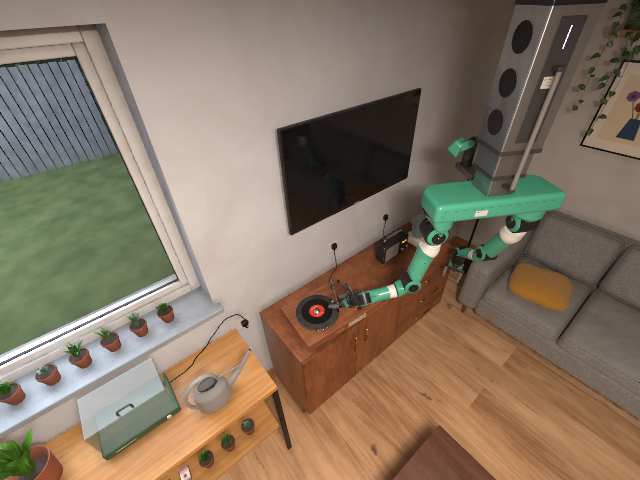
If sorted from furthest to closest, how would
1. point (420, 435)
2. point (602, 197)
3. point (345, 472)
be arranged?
point (602, 197)
point (420, 435)
point (345, 472)

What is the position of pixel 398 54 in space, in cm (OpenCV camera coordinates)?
(40.6, -96.0, 159.1)

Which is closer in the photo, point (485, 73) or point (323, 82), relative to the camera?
point (323, 82)

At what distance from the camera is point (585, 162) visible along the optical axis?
7.326 ft

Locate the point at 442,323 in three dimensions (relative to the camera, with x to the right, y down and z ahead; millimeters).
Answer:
(1028, 701, 2580)

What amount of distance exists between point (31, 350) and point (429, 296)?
2317mm

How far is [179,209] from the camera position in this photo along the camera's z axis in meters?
1.24

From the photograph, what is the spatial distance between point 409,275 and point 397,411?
1163mm

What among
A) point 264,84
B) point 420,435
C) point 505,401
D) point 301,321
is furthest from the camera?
point 505,401

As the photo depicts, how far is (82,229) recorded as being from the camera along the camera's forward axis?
470.4 centimetres

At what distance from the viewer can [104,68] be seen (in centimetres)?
102.0

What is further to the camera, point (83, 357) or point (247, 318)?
point (247, 318)

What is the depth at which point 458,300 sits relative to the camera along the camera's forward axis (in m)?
2.76

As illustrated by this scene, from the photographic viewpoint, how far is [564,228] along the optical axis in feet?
7.44

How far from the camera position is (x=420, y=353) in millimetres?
2374

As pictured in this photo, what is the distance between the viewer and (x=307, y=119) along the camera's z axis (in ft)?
4.67

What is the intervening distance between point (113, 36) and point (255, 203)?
76.7 centimetres

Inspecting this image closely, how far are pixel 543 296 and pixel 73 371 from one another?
269.8cm

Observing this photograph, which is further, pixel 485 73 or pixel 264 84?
pixel 485 73

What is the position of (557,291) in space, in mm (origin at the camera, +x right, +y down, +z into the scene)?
(1615, 350, 2090)

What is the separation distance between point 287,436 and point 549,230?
2.35 m

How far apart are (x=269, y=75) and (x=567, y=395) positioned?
8.842 ft

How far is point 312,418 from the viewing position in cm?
203.6
